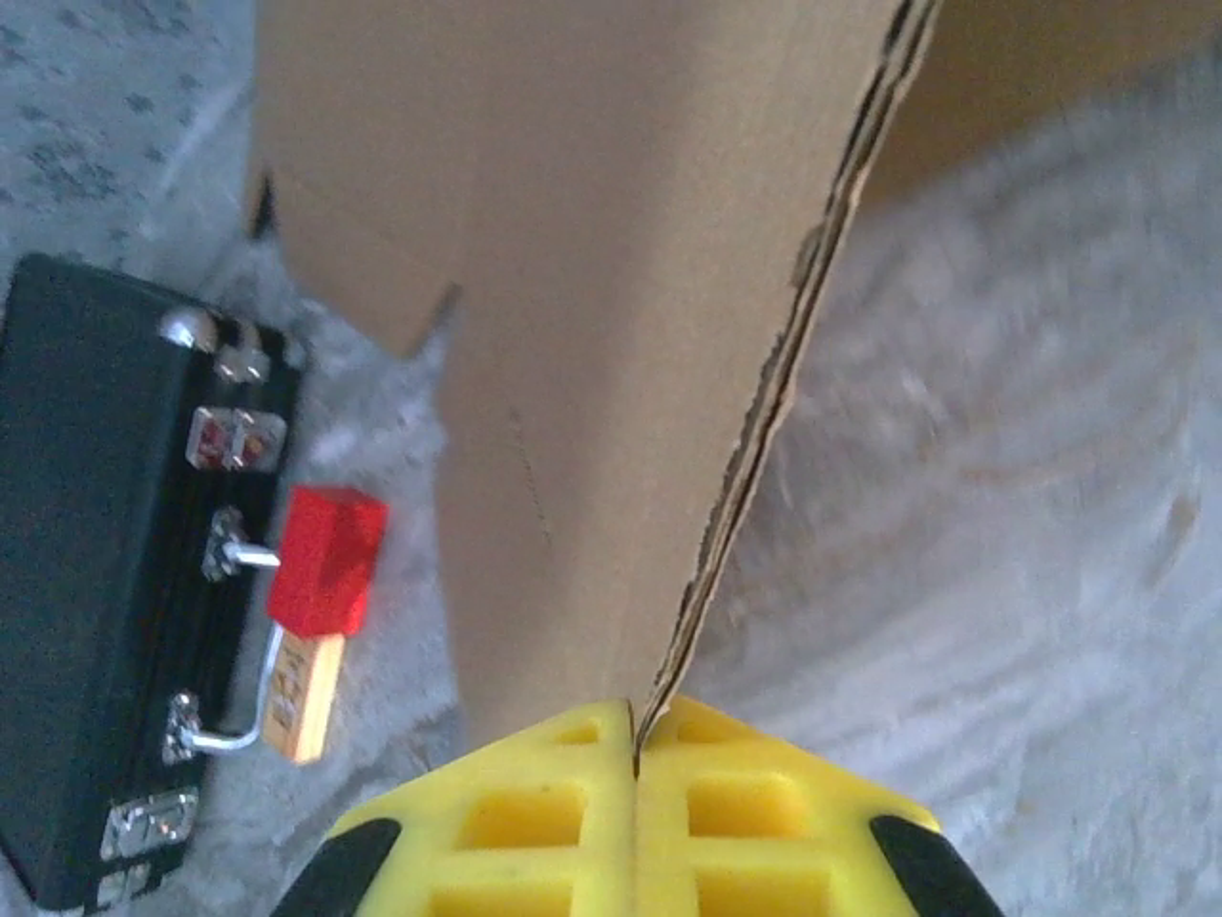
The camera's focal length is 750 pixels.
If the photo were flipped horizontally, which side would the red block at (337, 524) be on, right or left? Right
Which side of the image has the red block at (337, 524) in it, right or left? Left
